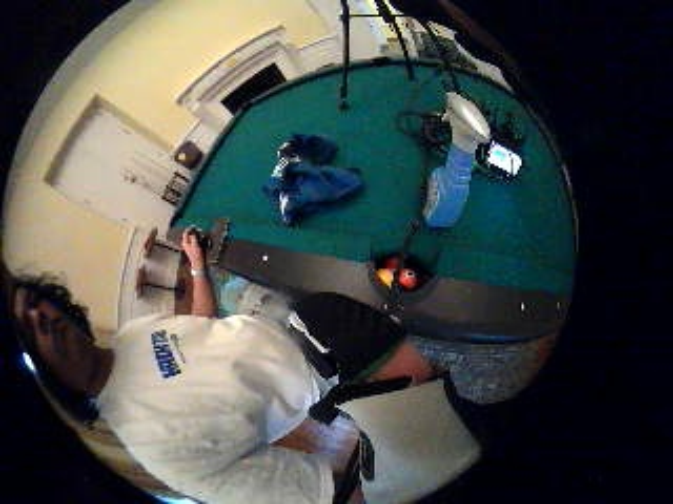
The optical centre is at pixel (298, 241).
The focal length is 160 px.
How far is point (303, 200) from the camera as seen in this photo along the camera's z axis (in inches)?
16.00

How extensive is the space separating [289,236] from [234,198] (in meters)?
0.407

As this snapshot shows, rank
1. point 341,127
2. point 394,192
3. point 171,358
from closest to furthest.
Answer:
point 171,358
point 394,192
point 341,127

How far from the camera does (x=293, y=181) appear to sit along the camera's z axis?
417 millimetres

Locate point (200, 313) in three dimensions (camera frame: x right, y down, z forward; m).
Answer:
(-0.339, 0.254, 0.481)

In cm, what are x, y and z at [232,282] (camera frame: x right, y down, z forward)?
(-38.7, 24.3, 89.6)

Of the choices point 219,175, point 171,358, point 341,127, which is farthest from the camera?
point 219,175

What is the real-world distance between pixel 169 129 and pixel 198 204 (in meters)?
2.146

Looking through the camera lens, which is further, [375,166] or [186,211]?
[186,211]

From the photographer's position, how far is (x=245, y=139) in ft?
2.777

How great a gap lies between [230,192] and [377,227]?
64.1 cm

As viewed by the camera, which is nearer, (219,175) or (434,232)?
(434,232)

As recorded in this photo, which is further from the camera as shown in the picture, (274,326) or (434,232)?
(274,326)

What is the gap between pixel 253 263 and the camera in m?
0.425

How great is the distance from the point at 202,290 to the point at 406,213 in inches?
25.73

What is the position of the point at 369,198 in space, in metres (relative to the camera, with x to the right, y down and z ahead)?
(0.169, -0.103, 0.367)

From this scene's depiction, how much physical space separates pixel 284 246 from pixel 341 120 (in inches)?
20.26

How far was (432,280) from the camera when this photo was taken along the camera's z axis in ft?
0.739

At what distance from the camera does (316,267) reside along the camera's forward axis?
0.337 metres

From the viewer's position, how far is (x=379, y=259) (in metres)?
0.310

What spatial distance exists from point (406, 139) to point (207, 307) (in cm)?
82.9

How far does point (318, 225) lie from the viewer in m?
0.413

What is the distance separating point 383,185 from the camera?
357mm
